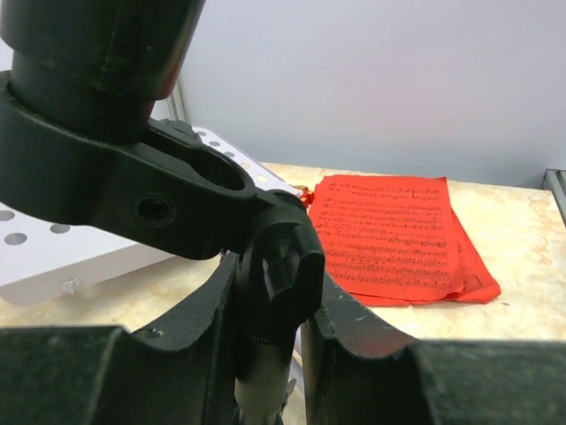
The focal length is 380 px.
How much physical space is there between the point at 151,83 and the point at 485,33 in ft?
2.136

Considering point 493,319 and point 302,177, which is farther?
point 302,177

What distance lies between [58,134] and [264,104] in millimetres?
721

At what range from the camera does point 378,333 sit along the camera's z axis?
75mm

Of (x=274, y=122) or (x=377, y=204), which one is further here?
(x=274, y=122)

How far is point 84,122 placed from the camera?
0.092 metres

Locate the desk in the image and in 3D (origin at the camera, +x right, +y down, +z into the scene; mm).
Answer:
(115, 304), at (-206, 112, 460)

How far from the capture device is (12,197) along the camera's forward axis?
0.319 feet

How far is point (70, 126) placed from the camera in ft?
0.301

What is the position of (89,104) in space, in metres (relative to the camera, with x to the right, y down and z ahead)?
(-0.047, -0.026, 0.090)

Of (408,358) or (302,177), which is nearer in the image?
(408,358)

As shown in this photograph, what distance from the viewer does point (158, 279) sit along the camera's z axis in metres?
0.493

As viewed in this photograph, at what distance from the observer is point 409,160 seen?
0.740 metres

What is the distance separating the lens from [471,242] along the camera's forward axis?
516mm

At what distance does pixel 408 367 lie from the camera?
0.042 meters

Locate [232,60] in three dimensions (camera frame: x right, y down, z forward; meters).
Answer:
(-0.101, -0.301, 0.754)

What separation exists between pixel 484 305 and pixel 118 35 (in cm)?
44.8

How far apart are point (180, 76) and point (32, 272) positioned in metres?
0.576
